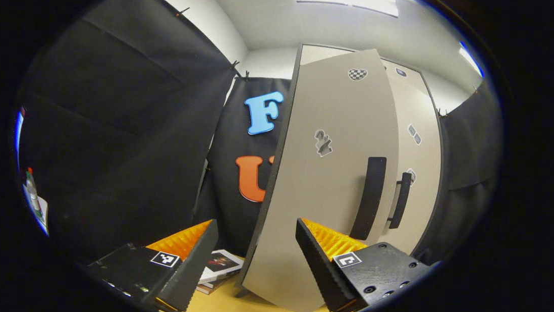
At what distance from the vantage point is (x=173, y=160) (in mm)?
705

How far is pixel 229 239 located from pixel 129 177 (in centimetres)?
67.9

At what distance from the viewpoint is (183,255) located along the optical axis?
74 mm

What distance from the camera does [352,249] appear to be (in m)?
0.086

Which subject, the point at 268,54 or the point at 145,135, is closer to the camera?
the point at 145,135

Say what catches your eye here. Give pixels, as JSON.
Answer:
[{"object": "long dark handle", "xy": [370, 198]}]

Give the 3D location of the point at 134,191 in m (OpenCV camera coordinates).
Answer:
(-0.623, 0.193, 0.492)

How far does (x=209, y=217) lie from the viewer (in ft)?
2.780

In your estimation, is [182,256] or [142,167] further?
[142,167]

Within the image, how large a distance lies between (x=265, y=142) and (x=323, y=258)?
3.011ft

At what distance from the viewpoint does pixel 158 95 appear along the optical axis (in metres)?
0.549

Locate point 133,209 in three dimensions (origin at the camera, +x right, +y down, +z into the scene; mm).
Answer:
(-645, 297, 481)

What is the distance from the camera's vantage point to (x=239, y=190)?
2.901ft

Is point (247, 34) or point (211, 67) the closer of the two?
point (211, 67)

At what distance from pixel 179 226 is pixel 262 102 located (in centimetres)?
106.1

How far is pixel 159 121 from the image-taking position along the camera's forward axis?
0.590 metres

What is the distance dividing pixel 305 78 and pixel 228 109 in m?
0.781

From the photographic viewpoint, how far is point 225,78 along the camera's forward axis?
1008 mm
